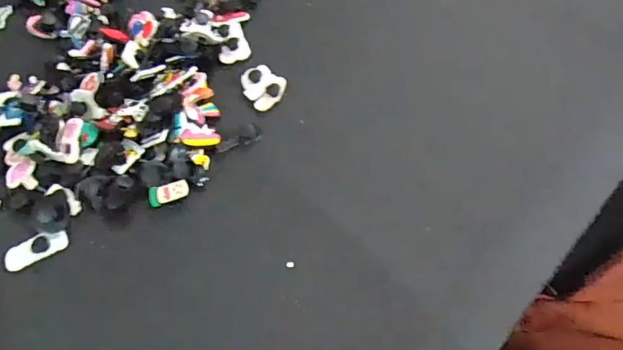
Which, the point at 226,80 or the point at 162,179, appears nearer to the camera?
the point at 162,179

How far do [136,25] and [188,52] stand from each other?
0.06 meters

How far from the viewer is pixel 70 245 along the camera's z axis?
291mm

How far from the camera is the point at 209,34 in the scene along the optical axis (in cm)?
34.2

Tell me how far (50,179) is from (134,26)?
0.469 ft

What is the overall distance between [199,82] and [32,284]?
185 millimetres

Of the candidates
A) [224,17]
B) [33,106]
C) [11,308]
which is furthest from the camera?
[224,17]

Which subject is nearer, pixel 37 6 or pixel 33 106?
pixel 33 106

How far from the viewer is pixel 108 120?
0.31 meters

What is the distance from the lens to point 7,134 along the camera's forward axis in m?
0.32

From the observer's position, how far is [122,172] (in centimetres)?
29.6

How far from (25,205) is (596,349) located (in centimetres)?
59.6

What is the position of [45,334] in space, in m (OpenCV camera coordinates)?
(-0.177, 0.106, 0.275)

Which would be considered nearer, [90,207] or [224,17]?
[90,207]

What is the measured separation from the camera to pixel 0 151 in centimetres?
32.1

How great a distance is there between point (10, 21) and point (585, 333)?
2.281 feet

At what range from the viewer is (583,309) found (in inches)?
19.66

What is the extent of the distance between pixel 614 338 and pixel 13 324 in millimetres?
588

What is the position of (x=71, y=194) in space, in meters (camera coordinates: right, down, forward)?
(-0.175, 0.014, 0.301)

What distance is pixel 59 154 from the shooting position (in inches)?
11.99

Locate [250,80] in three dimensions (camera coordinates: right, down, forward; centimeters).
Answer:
(-4.8, -7.5, 32.8)

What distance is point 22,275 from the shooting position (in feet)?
0.94

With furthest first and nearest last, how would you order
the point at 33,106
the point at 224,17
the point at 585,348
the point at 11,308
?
the point at 585,348 → the point at 224,17 → the point at 33,106 → the point at 11,308
